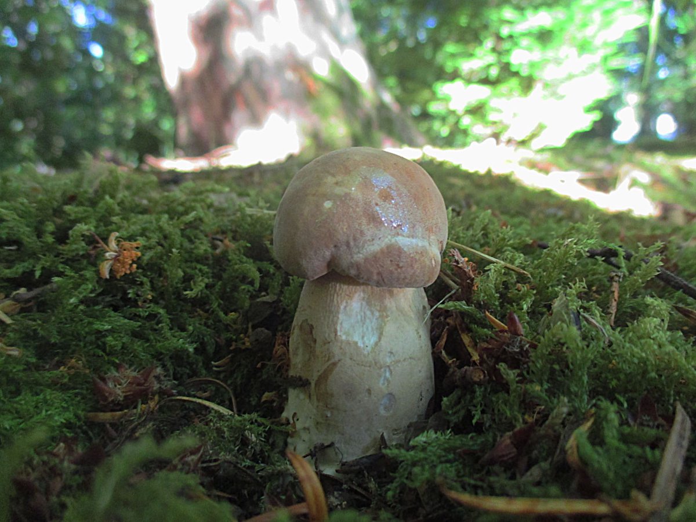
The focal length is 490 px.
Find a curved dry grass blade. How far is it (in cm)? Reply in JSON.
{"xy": [490, 258], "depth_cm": 16.5}
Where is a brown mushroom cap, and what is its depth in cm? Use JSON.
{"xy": [362, 220], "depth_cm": 13.1}
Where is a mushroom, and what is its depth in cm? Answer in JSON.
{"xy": [359, 300], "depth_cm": 14.7}
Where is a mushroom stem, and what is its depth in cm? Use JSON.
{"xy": [356, 366], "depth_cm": 14.4}
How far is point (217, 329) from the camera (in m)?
0.176
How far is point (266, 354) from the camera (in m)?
0.172
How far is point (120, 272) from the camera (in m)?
0.167
